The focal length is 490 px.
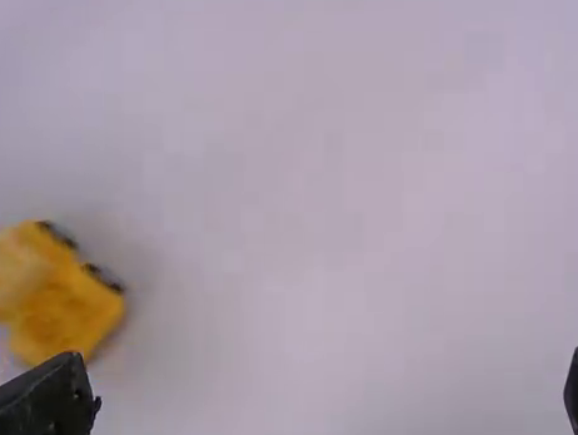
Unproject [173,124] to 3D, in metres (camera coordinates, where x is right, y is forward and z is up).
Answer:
(-0.080, 0.347, 0.065)

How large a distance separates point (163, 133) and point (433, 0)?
21.2 centimetres

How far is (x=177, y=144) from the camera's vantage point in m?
0.340

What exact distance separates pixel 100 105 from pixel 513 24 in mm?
298

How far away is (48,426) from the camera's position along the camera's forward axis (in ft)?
0.284

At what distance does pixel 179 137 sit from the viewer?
34.1cm

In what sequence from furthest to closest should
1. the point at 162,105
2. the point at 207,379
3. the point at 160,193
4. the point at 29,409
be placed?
the point at 162,105 > the point at 160,193 > the point at 207,379 > the point at 29,409

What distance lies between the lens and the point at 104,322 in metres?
0.283

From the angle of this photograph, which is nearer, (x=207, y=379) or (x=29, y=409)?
(x=29, y=409)

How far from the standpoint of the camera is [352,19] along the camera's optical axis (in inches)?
13.54

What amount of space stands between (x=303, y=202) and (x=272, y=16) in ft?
0.508

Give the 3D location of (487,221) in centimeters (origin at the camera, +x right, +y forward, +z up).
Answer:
(11.1, 26.9, -0.2)

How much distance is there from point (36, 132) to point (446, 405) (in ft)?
1.100

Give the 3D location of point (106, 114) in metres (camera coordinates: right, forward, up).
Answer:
(-0.132, 0.365, 0.075)

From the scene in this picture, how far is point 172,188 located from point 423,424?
20.6cm

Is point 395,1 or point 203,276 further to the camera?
point 395,1

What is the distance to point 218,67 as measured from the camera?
0.357m

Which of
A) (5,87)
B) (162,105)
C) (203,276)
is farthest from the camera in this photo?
(5,87)

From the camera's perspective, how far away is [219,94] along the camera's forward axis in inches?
13.65

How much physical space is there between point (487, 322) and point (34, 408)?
0.728ft

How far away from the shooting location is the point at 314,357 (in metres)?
0.265

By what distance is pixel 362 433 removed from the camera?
24.6 centimetres
